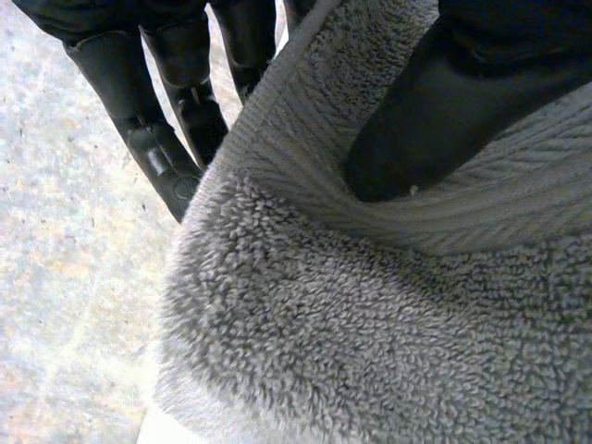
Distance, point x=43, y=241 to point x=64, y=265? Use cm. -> Approx. 3.9 centimeters
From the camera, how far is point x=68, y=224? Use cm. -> Approx. 46.1 centimeters
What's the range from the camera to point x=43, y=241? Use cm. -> Approx. 45.0 centimeters
